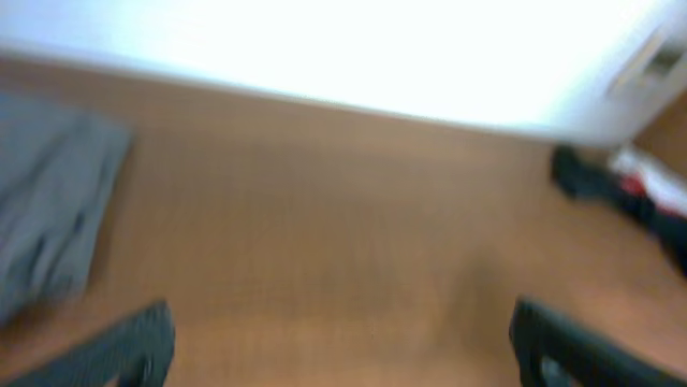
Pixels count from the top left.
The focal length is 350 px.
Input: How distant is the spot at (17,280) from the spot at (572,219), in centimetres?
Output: 72.1
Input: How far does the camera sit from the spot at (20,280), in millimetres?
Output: 253
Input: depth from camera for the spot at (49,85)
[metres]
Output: 0.454
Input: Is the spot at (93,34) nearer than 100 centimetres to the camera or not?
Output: yes
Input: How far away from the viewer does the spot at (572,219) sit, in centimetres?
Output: 59.7
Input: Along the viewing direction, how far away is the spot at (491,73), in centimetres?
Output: 68.7
